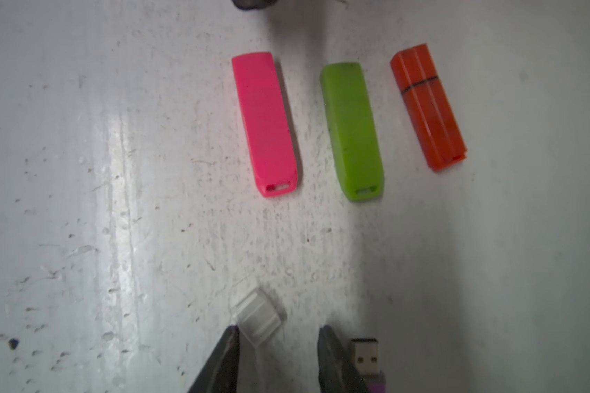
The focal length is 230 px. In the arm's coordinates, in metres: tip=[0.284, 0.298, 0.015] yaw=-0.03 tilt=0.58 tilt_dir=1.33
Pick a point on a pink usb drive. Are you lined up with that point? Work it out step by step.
Pink usb drive: pixel (257, 81)
Going straight down, the gripper lands at: (279, 333)
Offset right in the image: about -0.011 m
Offset up in the image: about 0.100 m
Image right, in the arm's axes = (cos(yaw), sin(yaw)) = (cos(-0.03), sin(-0.03)) = (1.000, -0.030)
Image up, in the arm's axes = (-sin(yaw), cos(yaw)) = (0.030, 1.000)
Move = offset right * image right + offset up * image up = -0.011 * (1.000, -0.030) + 0.100 * (0.030, 1.000) = (-0.008, 0.100) m
Goal = tip + move = (0.284, 0.298) + (-0.008, 0.100) = (0.276, 0.398) m
Distance to move = sqrt((-0.008)^2 + 0.100^2) = 0.100 m
Lined up (within 0.02 m)? 0.100 >= 0.02, so no
